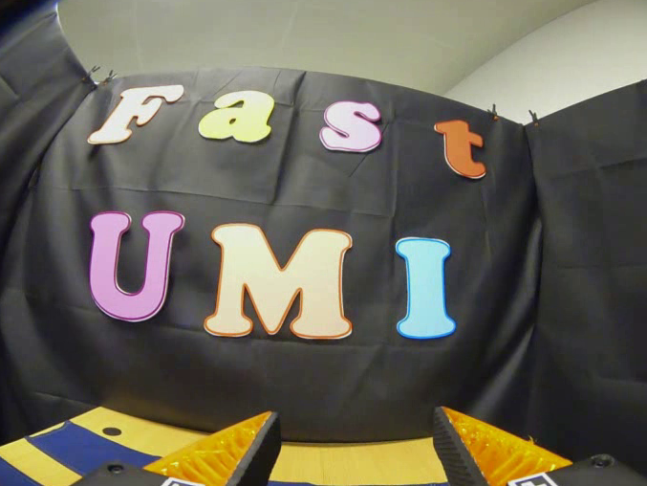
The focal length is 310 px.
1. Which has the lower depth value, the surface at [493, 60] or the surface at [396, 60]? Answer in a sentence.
The closer one is the surface at [493, 60].
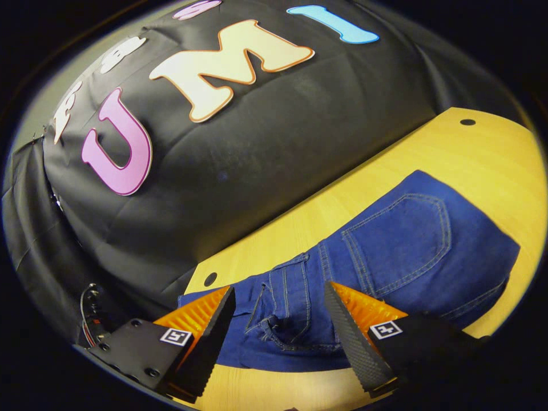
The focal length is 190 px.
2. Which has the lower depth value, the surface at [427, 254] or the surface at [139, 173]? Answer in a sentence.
The closer one is the surface at [427, 254].
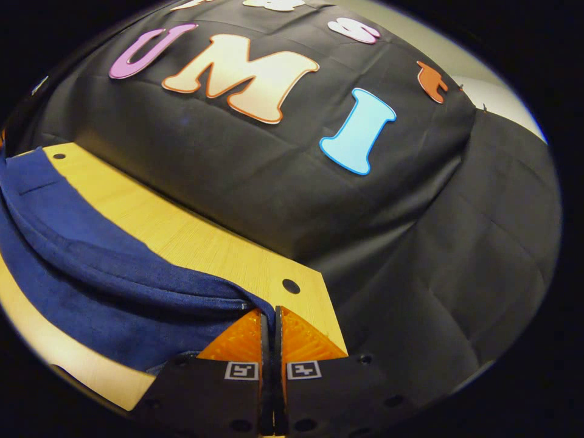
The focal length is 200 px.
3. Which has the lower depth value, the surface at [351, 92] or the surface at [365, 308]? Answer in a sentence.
The closer one is the surface at [351, 92].
